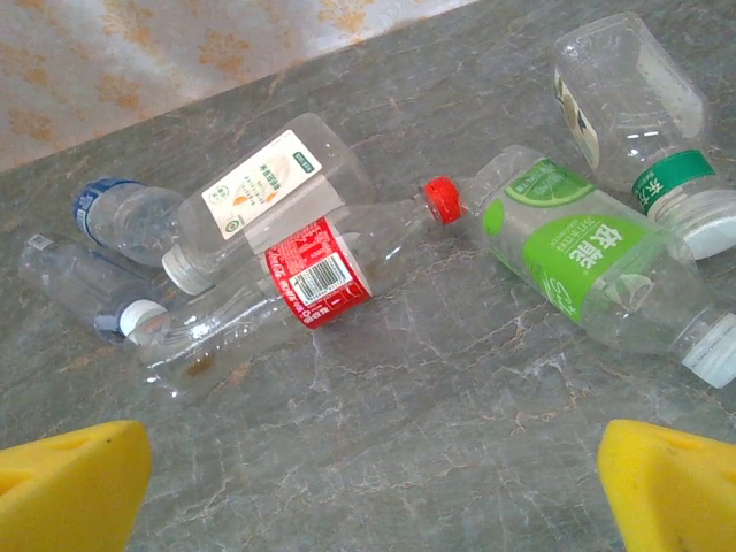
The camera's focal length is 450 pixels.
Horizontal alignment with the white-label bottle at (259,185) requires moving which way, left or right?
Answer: left
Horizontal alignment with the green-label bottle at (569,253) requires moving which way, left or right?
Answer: right
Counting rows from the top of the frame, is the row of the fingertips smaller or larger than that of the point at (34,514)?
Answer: smaller
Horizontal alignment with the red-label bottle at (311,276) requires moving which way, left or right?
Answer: left
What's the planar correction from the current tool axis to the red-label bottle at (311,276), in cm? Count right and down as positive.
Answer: -3.7, 4.8
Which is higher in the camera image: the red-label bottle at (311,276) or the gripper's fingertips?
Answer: the red-label bottle at (311,276)
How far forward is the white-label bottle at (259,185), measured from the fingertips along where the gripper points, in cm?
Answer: 26.1
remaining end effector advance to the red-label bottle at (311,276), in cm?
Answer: 17.3
